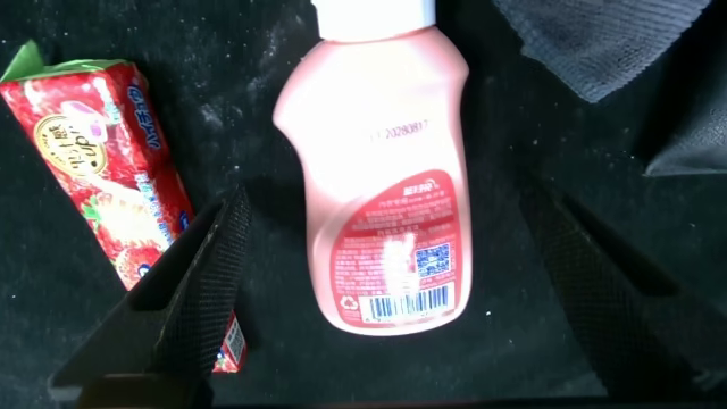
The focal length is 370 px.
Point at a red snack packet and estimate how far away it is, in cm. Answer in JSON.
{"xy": [76, 101], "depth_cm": 9.5}
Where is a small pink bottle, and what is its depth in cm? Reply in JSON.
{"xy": [367, 115], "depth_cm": 9.1}
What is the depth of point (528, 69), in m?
0.111
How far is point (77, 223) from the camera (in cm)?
13.3
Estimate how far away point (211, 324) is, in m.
0.091
